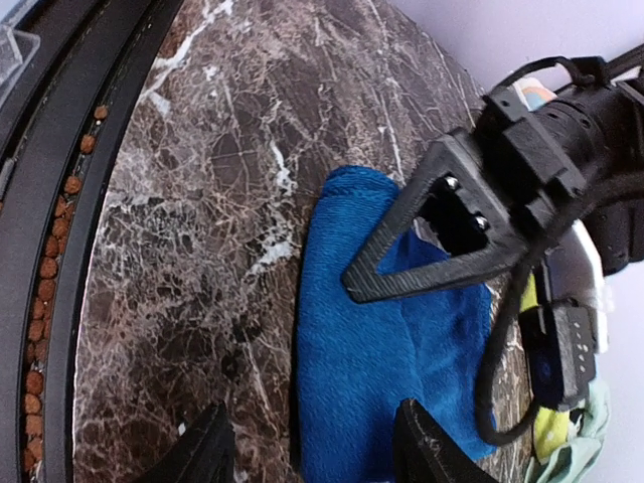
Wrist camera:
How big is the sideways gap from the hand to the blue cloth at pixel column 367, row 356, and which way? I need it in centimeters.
Right: 2.1 centimeters.

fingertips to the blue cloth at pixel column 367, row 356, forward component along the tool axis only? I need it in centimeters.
Approximately 3.4 centimeters.

